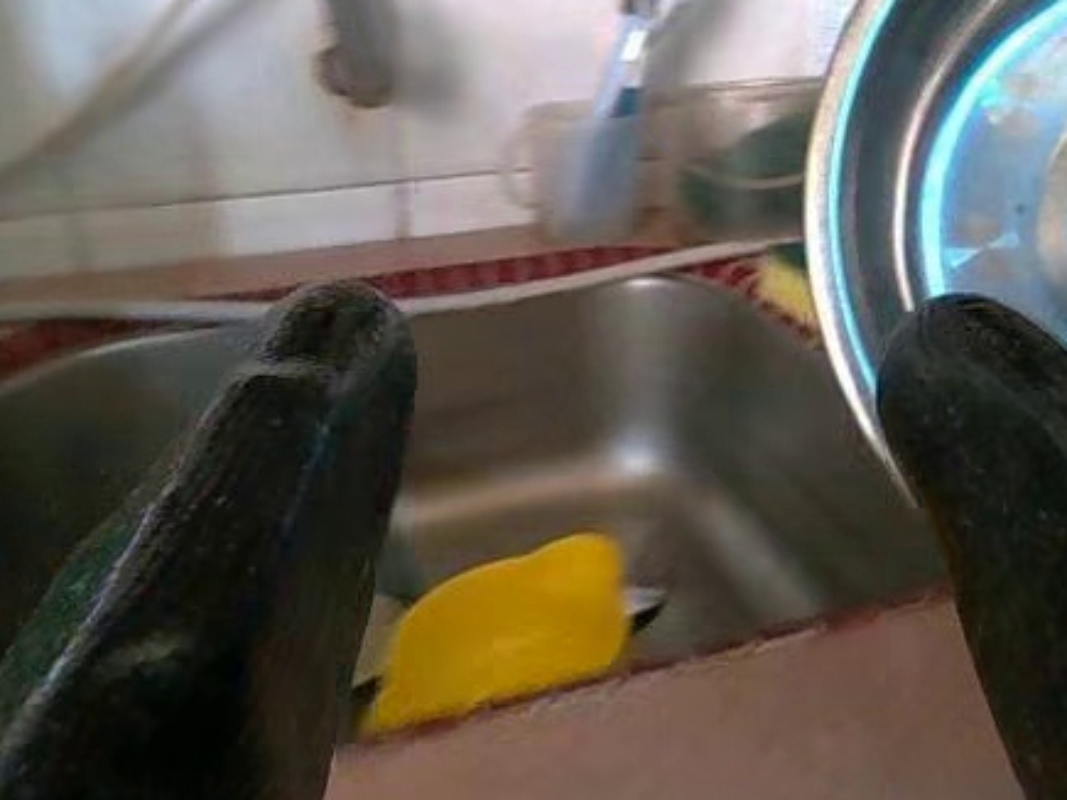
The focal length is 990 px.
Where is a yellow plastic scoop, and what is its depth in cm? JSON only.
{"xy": [535, 622], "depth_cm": 44.5}
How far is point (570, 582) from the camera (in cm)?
45.4
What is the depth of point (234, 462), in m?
0.07
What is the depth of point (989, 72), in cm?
18.0
